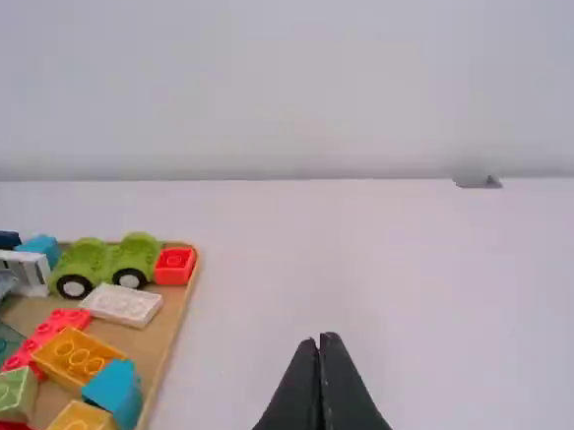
Query: how much distance between gripper fingers and the crowded wooden tray seen at (163,325)
Give it in mm.
Result: 278
Query: How far are the fingers' ends from the red block seen at (56,327) (mm)?
Result: 315
Query: how far away is the orange block seen at (78,358) from the camera in this shot
Give it in mm.
Result: 281
Query: Q: in the end effector's frame, how should the end effector translate to align with the yellow block seen at (76,429) (mm)?
Result: left by 150; down by 148
Query: Should the end effector go left or right so it's aligned with the orange block seen at (78,358)?
Result: left
Query: How far to go forward till I'm level with the yellow block seen at (76,429) (mm)?
Result: 83
